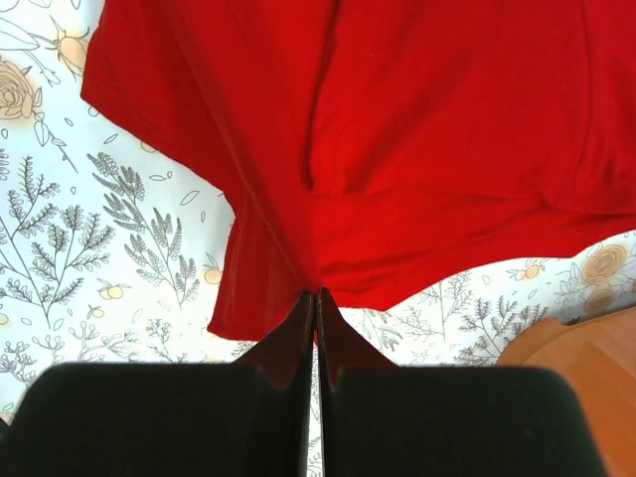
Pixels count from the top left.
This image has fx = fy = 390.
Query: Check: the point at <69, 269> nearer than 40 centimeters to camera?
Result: Yes
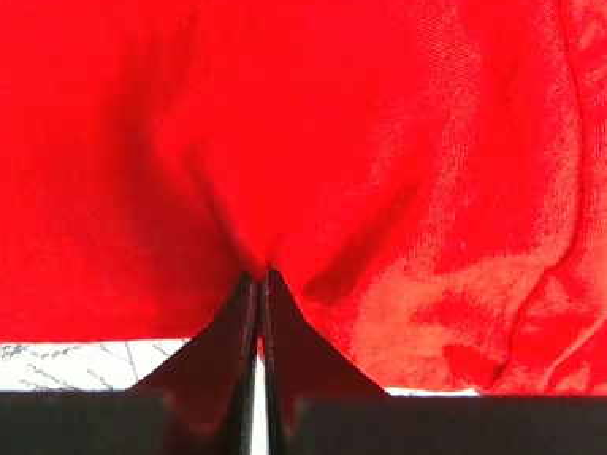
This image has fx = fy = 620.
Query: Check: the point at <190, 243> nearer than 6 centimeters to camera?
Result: No
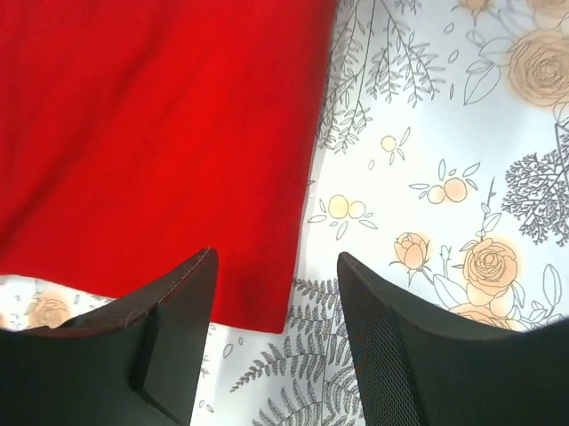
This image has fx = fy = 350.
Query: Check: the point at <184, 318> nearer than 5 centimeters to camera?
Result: No
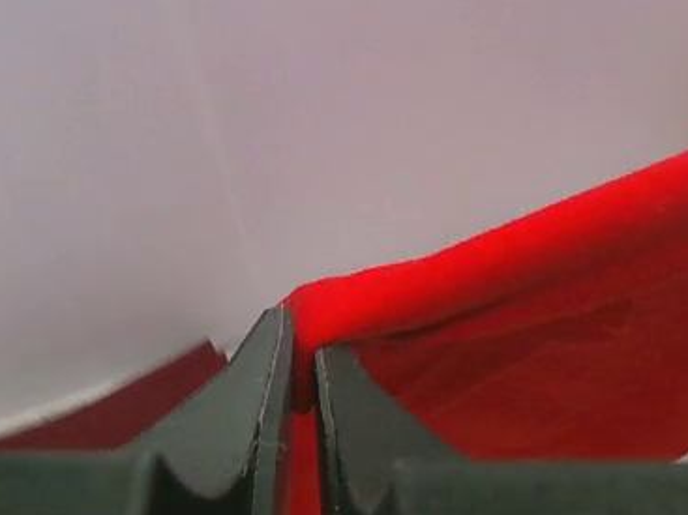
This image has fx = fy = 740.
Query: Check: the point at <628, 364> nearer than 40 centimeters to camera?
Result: Yes
